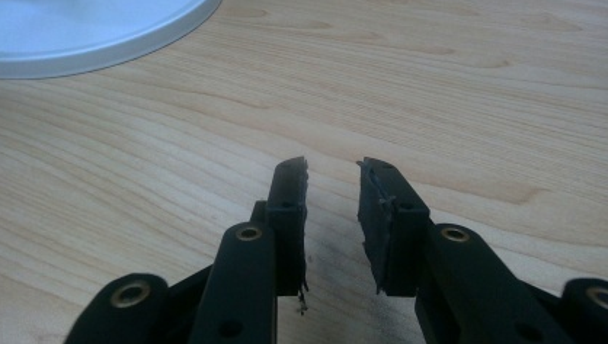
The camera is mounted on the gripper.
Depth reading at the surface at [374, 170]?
9.1 cm
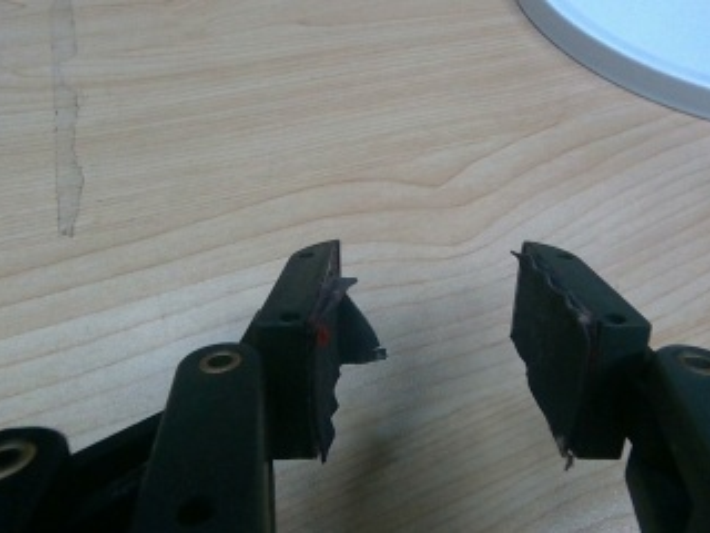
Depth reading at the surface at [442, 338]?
13.8 cm
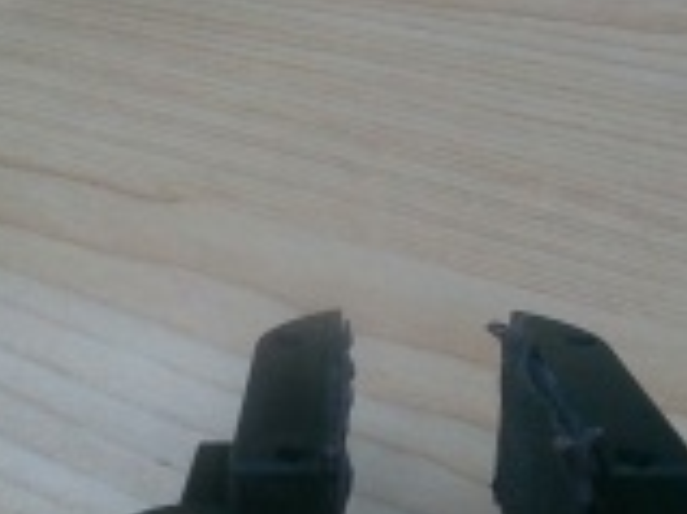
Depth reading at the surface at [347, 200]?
18.0 cm
